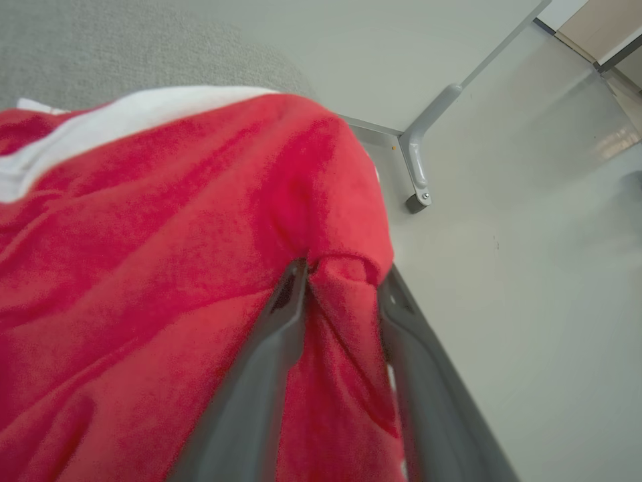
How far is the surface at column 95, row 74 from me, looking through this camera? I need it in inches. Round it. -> Estimated at 7 inches.
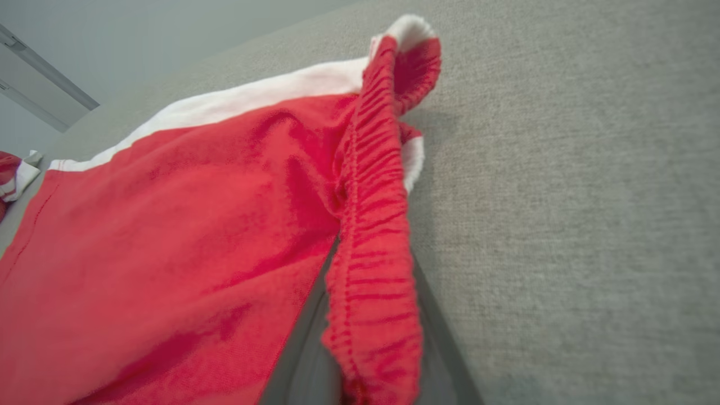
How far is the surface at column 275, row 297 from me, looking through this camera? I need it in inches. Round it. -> Estimated at 4 inches.
